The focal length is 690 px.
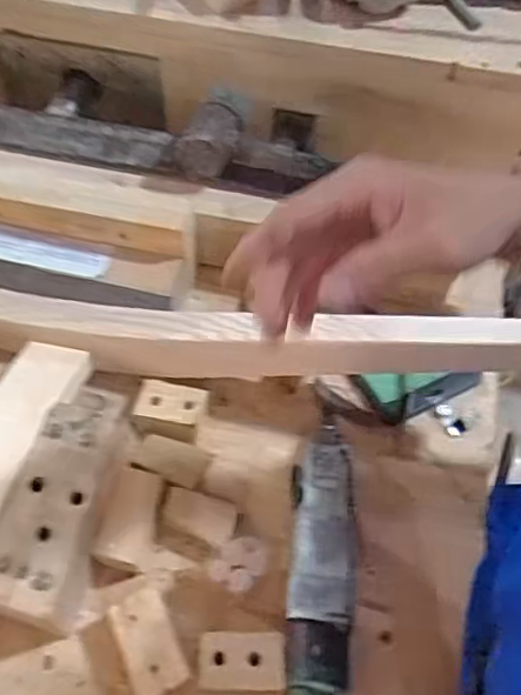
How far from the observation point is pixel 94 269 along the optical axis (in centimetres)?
60.3

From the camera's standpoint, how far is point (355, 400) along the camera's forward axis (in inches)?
23.67

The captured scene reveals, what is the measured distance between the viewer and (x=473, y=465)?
57.4cm

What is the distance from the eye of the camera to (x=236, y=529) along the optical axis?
54.0 cm

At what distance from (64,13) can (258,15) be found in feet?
0.667

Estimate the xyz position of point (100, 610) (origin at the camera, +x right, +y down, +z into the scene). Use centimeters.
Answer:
(-12.0, 19.5, 51.8)

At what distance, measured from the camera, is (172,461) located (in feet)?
1.840

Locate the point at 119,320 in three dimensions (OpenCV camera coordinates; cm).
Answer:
(-12.2, -2.4, 58.6)

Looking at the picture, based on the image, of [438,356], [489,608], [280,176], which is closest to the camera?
[489,608]

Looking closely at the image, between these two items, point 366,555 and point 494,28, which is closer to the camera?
point 366,555

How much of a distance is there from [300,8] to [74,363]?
40.2 cm

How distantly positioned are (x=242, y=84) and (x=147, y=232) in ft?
0.665

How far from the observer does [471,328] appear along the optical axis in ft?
1.630

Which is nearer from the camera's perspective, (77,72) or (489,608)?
(489,608)

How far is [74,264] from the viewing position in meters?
0.608

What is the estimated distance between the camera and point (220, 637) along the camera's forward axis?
18.91 inches

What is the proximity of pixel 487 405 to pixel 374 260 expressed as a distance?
0.336m

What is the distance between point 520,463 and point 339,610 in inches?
46.44

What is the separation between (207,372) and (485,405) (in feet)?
0.779

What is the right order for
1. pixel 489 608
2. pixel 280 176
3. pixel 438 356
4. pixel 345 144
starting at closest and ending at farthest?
1. pixel 489 608
2. pixel 438 356
3. pixel 280 176
4. pixel 345 144

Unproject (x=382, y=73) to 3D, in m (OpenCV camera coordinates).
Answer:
(0.114, -0.256, 0.632)

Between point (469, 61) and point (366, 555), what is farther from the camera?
point (469, 61)

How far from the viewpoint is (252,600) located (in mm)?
517
